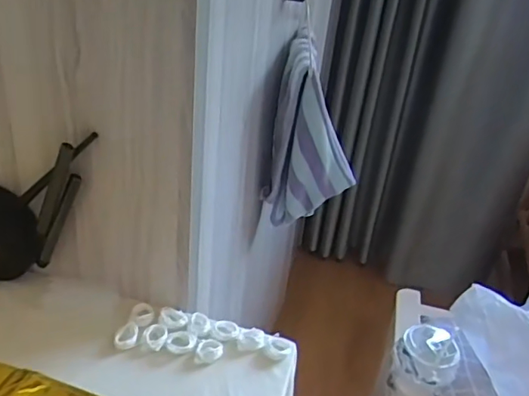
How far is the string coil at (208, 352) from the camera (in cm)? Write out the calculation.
Endpoints: (195, 351), (223, 351)
Physical size ≈ 3.0 cm
Size in the image = 223 - 195 = 28 px
Focal length ≈ 540 px
Depth = focal length * physical size / size in the image = 540 * 3.0 / 28 = 57.9 cm
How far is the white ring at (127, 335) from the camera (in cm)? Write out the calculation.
Endpoints: (127, 322), (127, 349)
Physical size ≈ 2.9 cm
Size in the image = 349 - 322 = 27 px
Depth = focal length * physical size / size in the image = 540 * 2.9 / 27 = 58.0 cm
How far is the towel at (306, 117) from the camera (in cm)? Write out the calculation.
Endpoints: (296, 34), (343, 192)
Physical size ≈ 26.8 cm
Size in the image = sqrt((343 - 296)^2 + (192 - 34)^2) = 165 px
Depth = focal length * physical size / size in the image = 540 * 26.8 / 165 = 87.7 cm
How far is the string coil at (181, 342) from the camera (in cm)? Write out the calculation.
Endpoints: (165, 342), (196, 342)
Physical size ≈ 3.3 cm
Size in the image = 196 - 165 = 31 px
Depth = focal length * physical size / size in the image = 540 * 3.3 / 31 = 57.5 cm
